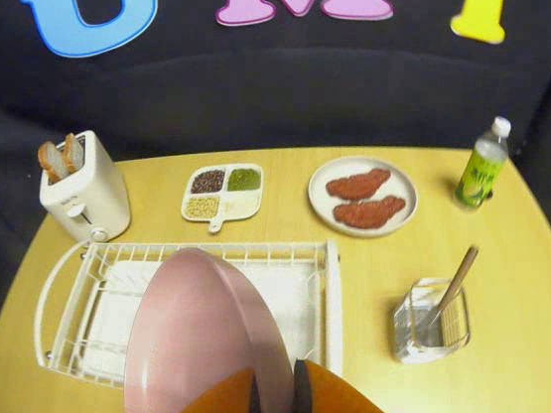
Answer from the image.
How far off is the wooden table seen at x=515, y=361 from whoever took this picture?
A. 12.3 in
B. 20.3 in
A.
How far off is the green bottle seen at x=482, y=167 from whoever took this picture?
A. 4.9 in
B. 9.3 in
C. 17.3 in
C.
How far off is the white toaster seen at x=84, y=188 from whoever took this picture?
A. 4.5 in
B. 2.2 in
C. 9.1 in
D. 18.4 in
D.
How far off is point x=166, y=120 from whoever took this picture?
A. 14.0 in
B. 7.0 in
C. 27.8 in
C.
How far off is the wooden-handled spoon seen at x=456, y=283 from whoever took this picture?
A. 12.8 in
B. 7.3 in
A.
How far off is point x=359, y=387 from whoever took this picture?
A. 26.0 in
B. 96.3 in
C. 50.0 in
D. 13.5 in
D.
